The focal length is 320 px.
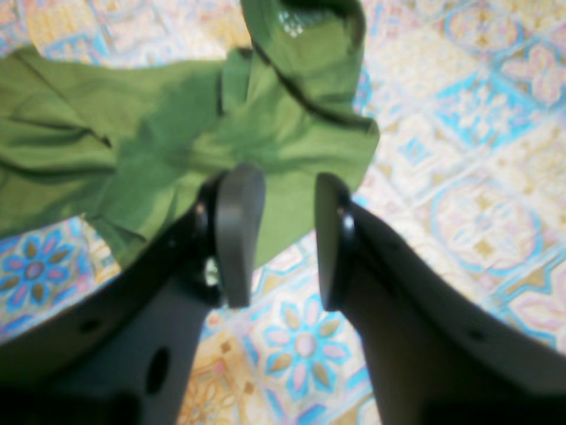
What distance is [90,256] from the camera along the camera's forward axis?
28.2 cm

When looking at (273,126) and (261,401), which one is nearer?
(261,401)

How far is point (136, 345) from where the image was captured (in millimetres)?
59

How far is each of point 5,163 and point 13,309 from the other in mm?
147

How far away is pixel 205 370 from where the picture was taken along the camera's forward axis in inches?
9.35

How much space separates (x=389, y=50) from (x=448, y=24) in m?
0.083

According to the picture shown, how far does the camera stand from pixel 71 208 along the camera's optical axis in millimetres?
301

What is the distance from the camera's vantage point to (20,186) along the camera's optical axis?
0.309 m

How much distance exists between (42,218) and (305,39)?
333 mm

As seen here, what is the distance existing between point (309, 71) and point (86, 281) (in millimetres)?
297

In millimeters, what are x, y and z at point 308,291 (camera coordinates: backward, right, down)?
(-257, 20, 63)

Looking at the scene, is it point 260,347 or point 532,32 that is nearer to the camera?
point 260,347

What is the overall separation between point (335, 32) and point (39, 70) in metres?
0.346

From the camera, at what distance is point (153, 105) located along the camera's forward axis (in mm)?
343

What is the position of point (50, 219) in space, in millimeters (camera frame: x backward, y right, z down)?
(-297, -217, 7)

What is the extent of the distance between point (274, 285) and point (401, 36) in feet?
1.046

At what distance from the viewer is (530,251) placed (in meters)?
0.262

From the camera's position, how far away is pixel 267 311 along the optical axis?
25.3 cm

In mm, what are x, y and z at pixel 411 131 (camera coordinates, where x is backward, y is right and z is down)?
(-317, 126, -79)

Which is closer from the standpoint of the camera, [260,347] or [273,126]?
[260,347]

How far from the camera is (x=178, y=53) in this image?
38.0 centimetres
